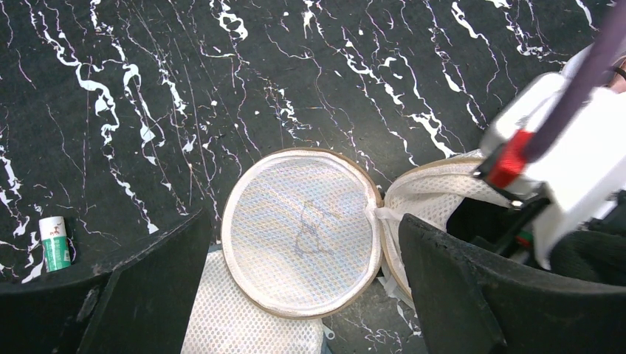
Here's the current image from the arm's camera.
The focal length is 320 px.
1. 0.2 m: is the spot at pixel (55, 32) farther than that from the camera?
Yes.
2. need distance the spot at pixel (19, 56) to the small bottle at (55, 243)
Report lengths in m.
0.219 m.
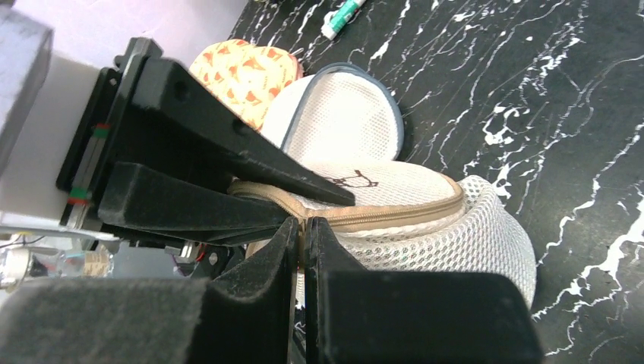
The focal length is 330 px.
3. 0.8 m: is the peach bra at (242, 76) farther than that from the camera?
No.
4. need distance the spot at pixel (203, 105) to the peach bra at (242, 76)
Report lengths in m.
0.453 m.
